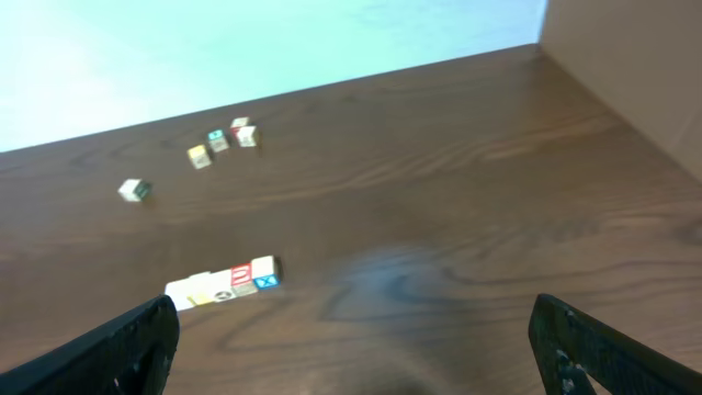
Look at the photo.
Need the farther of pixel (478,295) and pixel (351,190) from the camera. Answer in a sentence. Depth comparison of pixel (478,295) and pixel (351,190): the farther is pixel (351,190).
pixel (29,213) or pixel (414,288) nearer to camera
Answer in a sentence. For pixel (29,213) versus pixel (414,288), closer to the camera is pixel (414,288).
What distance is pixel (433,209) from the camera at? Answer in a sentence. From the viewpoint of this photo, pixel (433,209) is 55.1 cm away.
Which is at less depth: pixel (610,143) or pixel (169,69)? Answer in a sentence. From the camera's viewpoint, the closer of pixel (610,143) and pixel (169,69) is pixel (610,143).
